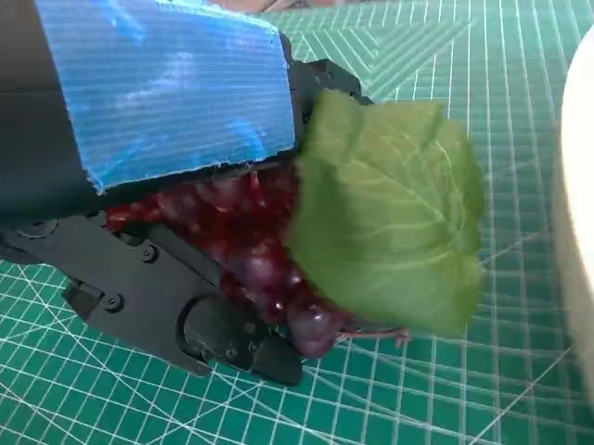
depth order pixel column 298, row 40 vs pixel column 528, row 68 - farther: pixel column 298, row 40
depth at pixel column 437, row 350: 12.7 cm
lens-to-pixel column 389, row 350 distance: 13.1 cm
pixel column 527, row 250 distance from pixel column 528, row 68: 13.9 cm
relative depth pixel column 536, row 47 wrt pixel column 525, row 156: 5.5 cm
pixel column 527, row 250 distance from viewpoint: 14.6 cm
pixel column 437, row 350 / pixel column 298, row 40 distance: 26.9 cm
